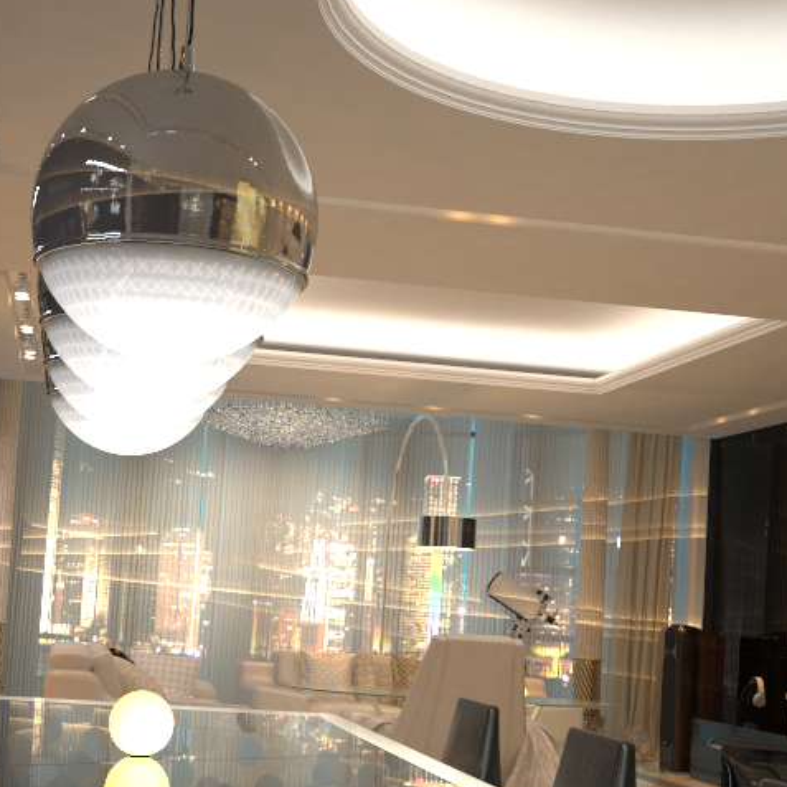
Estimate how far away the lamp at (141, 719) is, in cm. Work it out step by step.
Endpoints: (142, 689), (142, 756)
Real size ~ 13.1 cm
Apparent size = 756 - 689 = 67 px
Focal length ~ 1460 px
Depth = focal length * real size / apparent size = 1460 * 13.1 / 67 = 285.5 cm
